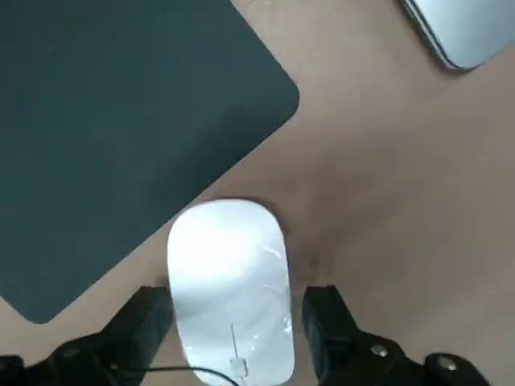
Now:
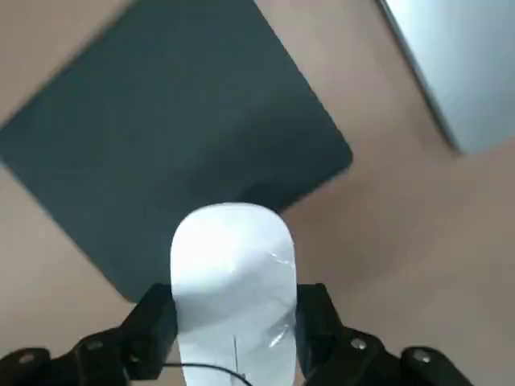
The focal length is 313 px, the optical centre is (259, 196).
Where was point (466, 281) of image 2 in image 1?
[482, 264]
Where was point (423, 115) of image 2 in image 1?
[394, 20]
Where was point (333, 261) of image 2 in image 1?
[291, 249]
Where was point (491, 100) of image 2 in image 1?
out of view
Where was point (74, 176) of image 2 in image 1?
out of view
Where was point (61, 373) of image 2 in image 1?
on the gripper
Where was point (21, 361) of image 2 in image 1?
on the gripper
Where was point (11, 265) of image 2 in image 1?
out of view
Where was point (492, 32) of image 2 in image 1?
out of view
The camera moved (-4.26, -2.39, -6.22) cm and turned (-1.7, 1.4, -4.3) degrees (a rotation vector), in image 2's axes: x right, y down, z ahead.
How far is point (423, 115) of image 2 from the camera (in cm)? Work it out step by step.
Match in image 1: (394, 20)
Lens distortion: small
Corrected for the turn = (394, 20) rotated by (1.7, -1.4, 4.3) degrees = (400, 20)
Parallax in y = 20 − 115 = -95 px
Pixels from centre = 20 − 196 = -176 px
Depth = (focal length × move down − pixels from centre × move ahead) ÷ parallax = (313 × (-2.39) − (-176) × (-6.22)) ÷ (-95) = (-748.07 − 1094.72) ÷ (-95) = -1842.79 ÷ (-95) = 19.4 cm
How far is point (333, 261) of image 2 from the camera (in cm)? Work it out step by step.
Match in image 1: (291, 249)
Lens distortion: small
Corrected for the turn = (291, 249) rotated by (1.7, -1.4, 4.3) degrees = (279, 241)
Parallax in x = 279 − 333 = -54 px
Pixels from centre = 279 − 259 = 20 px
Depth = (focal length × move right − pixels from centre × move ahead) ÷ parallax = (313 × (-4.26) − 20 × (-6.22)) ÷ (-54) = (-1333.38 − (-124.4)) ÷ (-54) = -1208.98 ÷ (-54) = 22.4 cm
